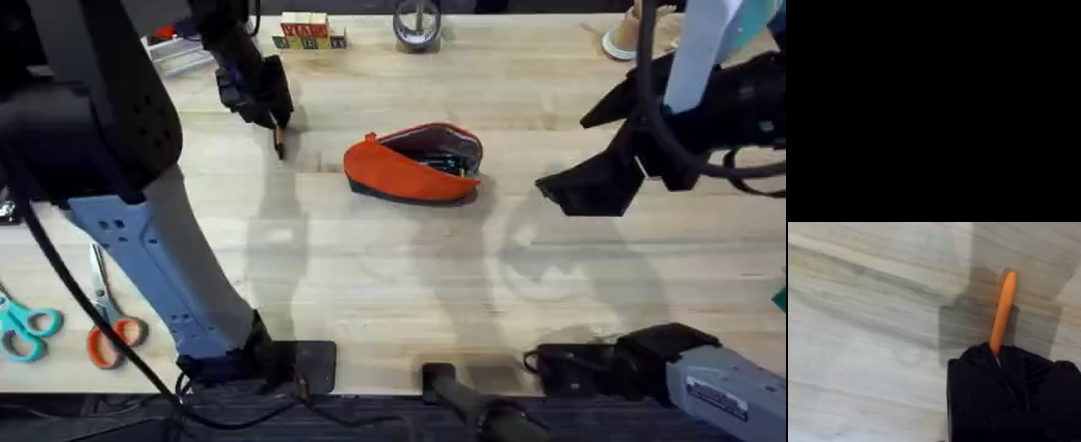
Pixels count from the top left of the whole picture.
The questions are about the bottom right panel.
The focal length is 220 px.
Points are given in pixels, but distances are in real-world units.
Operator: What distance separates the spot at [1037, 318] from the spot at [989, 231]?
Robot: 3.4 inches
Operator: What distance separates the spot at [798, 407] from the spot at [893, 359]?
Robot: 5.0 inches
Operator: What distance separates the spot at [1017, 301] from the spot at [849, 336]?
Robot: 5.9 inches
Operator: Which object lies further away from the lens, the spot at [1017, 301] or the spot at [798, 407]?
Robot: The spot at [798, 407]
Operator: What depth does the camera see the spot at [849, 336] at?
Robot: 8.0 inches
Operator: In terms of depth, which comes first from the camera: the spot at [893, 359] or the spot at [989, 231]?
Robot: The spot at [989, 231]
